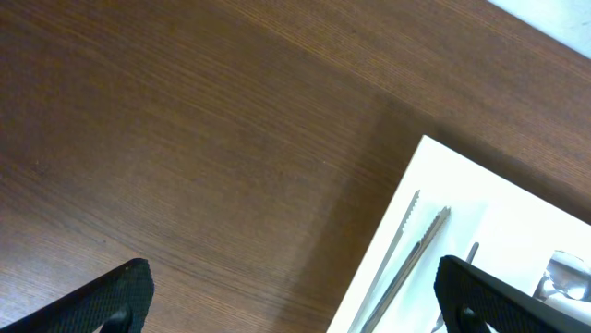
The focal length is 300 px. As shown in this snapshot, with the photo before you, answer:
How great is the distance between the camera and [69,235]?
0.299 m

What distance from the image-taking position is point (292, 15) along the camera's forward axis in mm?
320

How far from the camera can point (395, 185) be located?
33.5 cm

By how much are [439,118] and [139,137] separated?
1.066ft

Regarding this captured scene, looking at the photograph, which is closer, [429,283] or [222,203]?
[222,203]

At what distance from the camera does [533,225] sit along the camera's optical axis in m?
0.311

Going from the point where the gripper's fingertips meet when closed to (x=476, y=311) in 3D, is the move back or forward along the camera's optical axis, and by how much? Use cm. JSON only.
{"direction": "back", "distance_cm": 2.0}

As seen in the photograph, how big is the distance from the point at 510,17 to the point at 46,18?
500 mm

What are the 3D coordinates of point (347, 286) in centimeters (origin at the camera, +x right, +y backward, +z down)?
(5.6, -33.1, 13.2)

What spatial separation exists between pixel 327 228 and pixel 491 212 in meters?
0.184

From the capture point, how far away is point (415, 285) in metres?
0.335

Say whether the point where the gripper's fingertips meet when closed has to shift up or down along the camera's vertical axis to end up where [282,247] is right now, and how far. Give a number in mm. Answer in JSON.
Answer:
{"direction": "down", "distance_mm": 52}

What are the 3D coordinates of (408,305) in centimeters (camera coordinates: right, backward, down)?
(12.6, -33.5, 15.6)

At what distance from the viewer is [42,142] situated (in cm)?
29.5

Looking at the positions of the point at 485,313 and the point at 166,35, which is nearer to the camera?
the point at 485,313

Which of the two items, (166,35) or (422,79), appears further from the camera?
(422,79)

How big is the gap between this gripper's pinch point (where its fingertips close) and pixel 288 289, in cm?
24.9

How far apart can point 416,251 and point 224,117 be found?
10.05 inches

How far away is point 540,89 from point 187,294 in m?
0.465

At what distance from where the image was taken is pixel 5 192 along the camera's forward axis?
292mm

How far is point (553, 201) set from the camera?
35.7 centimetres

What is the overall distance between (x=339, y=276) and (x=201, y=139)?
20.9cm

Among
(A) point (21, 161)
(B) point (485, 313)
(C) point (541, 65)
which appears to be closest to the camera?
(B) point (485, 313)

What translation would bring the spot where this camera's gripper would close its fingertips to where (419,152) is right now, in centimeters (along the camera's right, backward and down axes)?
(11.9, -19.2, -4.8)

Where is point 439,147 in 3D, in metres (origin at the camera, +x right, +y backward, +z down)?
(0.138, -0.290, -0.019)

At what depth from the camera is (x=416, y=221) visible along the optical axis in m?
0.334

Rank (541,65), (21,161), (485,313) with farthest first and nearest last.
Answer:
(541,65) → (21,161) → (485,313)
